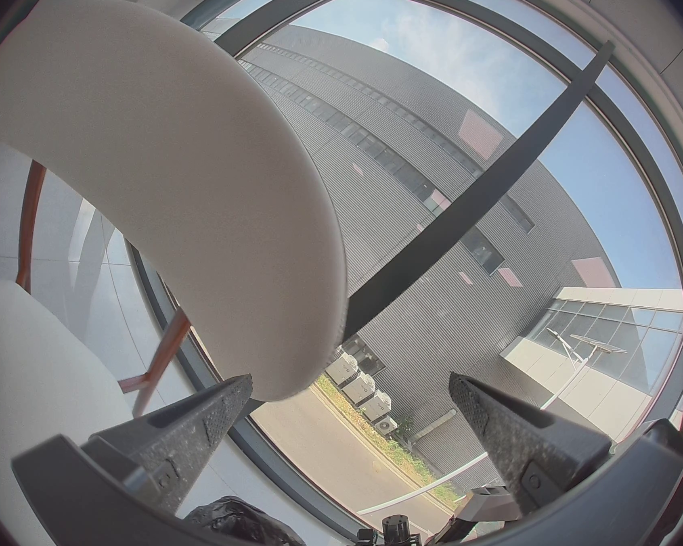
depth to the spot at (457,229)	0.379 m
camera depth of the spot at (293,307)	0.126 m
the spot at (270,313) / the spot at (176,385) distance	0.784 m
the spot at (202,326) distance from the spot at (223,287)	0.048 m
camera-to-spot at (176,385) distance	0.565 m
